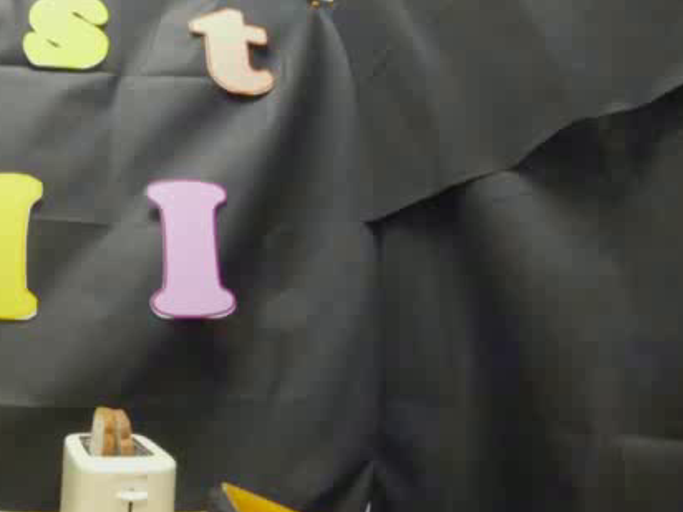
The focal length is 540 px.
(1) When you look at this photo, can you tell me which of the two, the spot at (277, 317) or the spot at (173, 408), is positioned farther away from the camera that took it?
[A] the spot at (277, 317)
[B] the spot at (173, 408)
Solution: A
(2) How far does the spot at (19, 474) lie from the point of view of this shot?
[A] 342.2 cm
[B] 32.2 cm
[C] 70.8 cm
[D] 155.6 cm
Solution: C
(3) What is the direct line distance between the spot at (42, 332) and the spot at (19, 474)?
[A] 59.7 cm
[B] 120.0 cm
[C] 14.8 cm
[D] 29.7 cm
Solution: D
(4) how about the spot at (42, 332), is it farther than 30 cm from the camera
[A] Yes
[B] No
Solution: A
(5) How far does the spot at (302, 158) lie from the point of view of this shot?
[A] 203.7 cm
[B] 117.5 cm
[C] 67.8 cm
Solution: B
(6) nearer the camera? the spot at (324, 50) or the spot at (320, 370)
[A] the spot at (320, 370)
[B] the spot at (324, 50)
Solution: A
